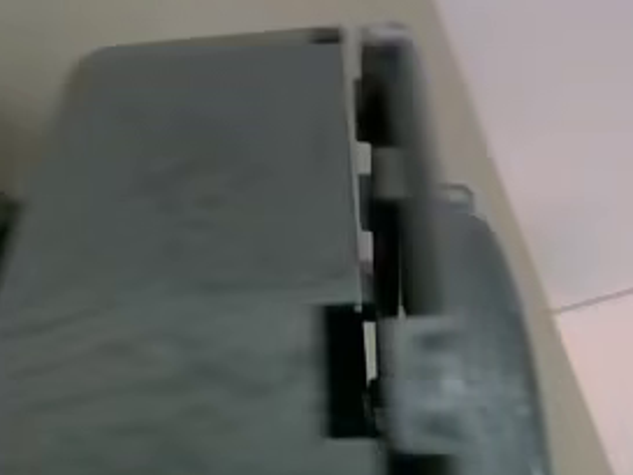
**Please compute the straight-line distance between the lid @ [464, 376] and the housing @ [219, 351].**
0.018 meters or so.

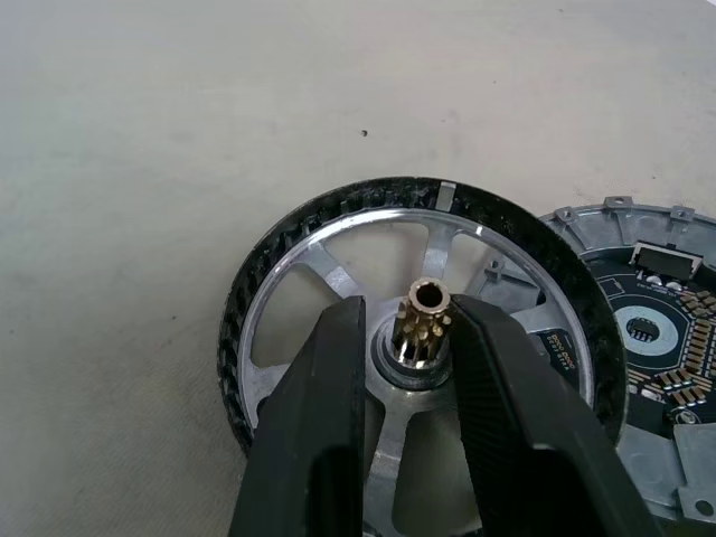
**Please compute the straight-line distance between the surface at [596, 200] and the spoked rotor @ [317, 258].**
0.110 meters or so.

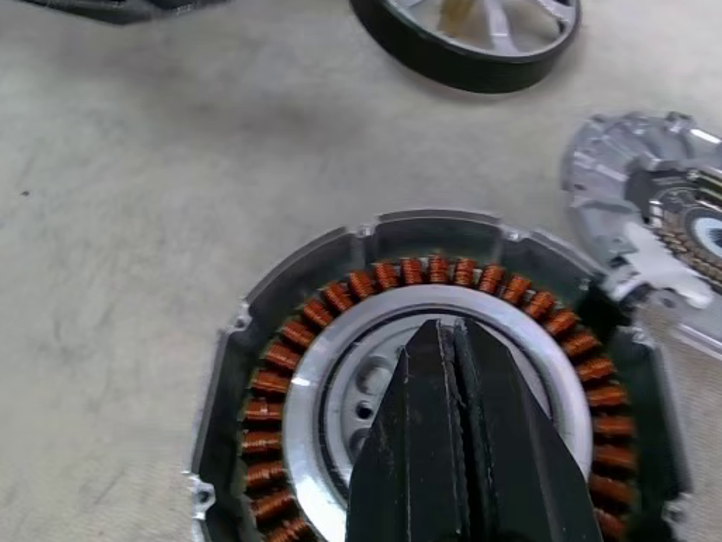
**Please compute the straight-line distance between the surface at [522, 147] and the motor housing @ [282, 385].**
0.111 meters or so.

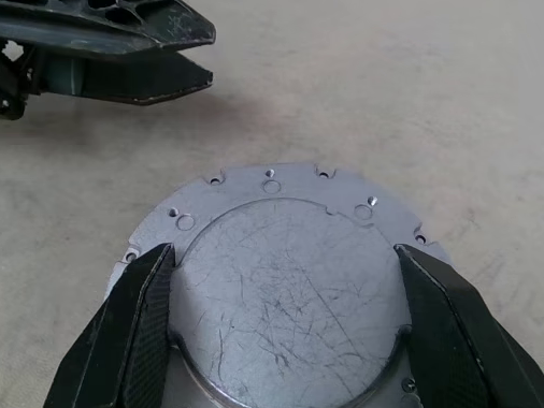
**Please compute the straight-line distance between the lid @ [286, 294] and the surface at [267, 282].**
0.005 meters or so.

